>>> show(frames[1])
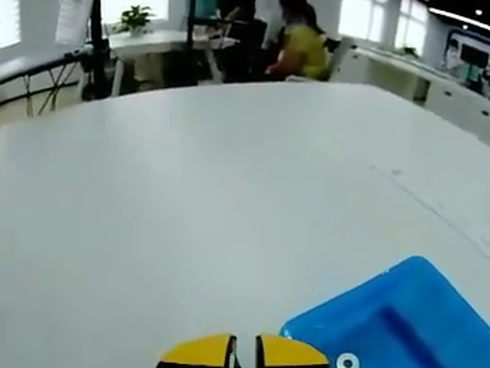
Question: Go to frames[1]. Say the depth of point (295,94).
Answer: 67.4 cm

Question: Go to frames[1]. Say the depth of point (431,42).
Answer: 436.4 cm

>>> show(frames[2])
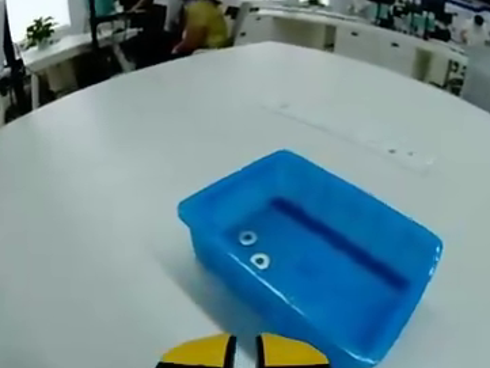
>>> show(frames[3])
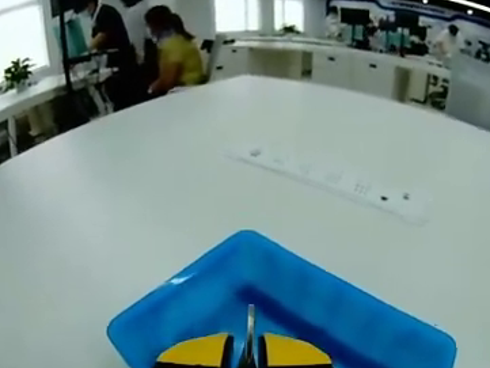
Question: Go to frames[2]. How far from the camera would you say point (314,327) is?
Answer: 13.6 cm

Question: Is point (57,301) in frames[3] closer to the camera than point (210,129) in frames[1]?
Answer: yes

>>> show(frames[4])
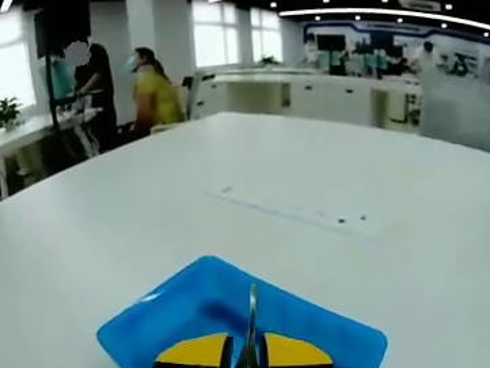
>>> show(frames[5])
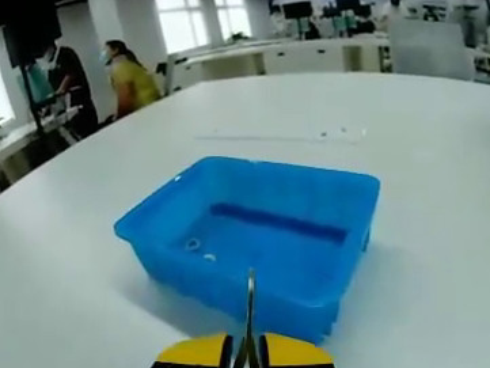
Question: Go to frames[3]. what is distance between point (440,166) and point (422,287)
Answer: 28.6 cm

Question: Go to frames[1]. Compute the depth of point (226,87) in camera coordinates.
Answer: 67.6 cm

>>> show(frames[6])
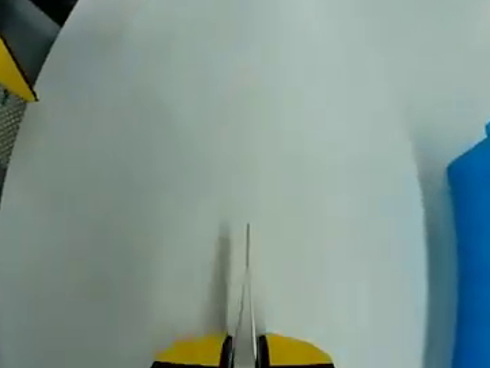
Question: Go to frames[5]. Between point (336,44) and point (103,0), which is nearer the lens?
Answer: point (336,44)

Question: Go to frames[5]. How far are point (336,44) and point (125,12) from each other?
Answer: 284.5 cm

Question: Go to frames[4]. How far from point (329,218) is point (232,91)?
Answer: 283.5 cm

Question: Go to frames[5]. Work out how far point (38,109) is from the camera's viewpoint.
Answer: 142.4 cm

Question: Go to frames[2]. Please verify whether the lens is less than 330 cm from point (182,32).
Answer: yes

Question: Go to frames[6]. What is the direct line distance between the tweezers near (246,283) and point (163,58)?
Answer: 14.3 cm

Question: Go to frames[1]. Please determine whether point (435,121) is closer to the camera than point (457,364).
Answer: no

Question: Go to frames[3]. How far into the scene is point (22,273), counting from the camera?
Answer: 22.5 cm

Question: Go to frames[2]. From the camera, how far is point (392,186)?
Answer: 31.2 cm

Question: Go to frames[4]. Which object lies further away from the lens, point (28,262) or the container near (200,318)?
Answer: point (28,262)

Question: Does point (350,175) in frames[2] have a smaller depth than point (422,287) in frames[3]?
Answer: no

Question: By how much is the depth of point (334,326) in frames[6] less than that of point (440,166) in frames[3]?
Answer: 27.9 cm

